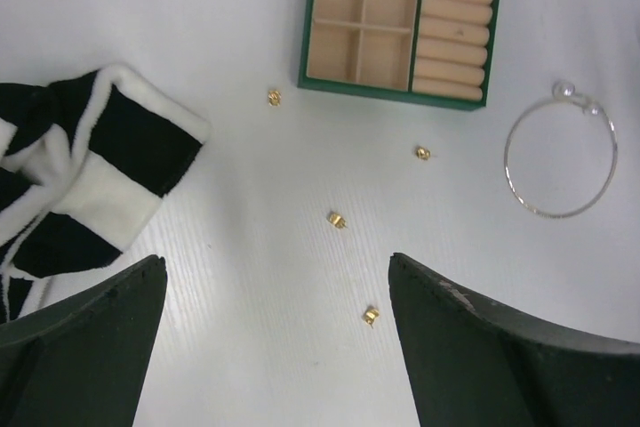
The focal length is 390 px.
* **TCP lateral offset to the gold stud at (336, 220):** 5 cm to the right.
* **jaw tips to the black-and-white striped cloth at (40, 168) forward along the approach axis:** 11 cm.
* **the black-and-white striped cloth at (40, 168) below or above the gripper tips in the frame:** Above.
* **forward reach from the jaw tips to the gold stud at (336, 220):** 12 cm.
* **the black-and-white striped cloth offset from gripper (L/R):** 16 cm to the left.
